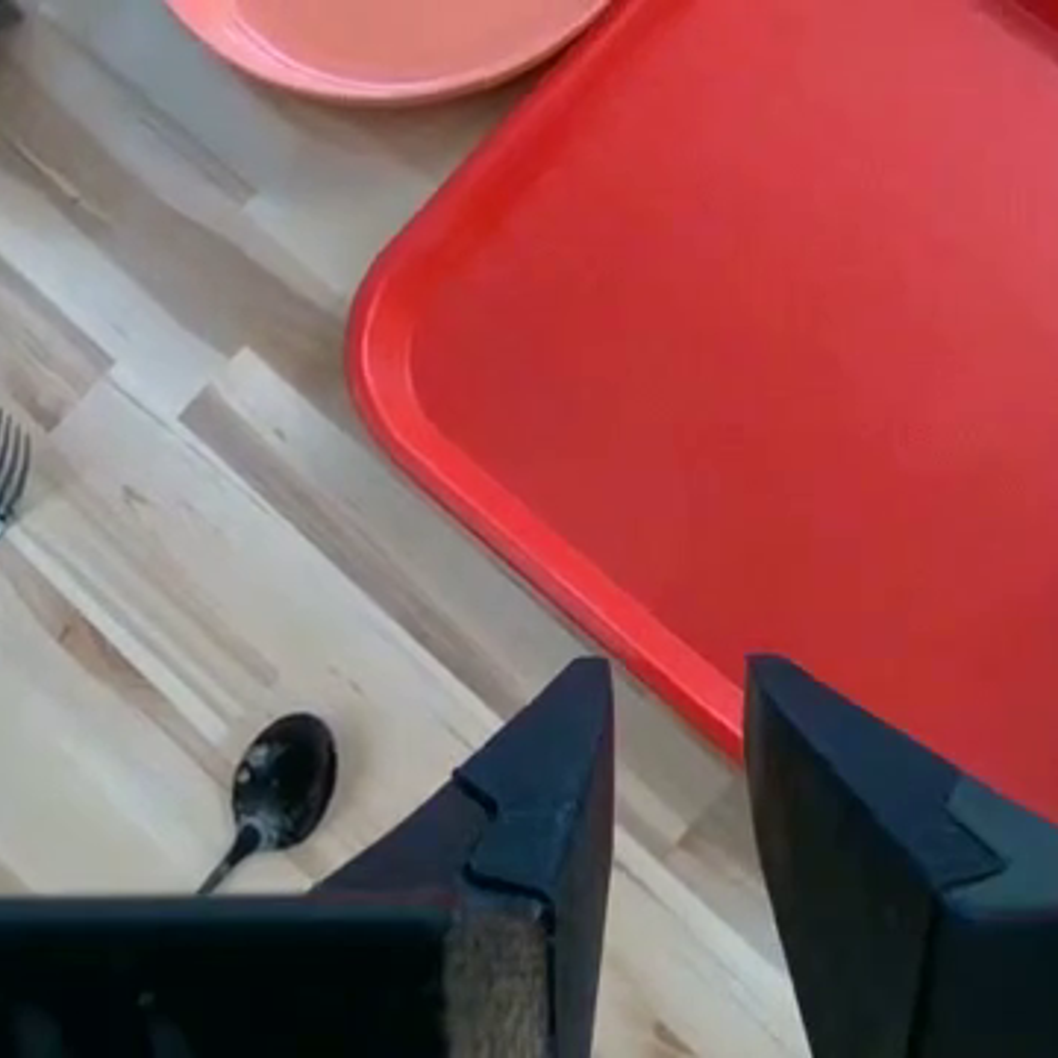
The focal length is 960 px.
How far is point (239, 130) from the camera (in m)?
0.440
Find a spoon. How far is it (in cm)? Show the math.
Position in the image: (289, 765)
Edge pixels: (233, 798), (317, 825)
Size in the image = √((317 - 233)² + (825 - 798)²) = 88 px
True size ≈ 3.6 cm
Distance = focal length · true size / size in the image = 960 · 3.6 / 88 = 39.3 cm
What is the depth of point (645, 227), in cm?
41.7
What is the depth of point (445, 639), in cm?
39.6
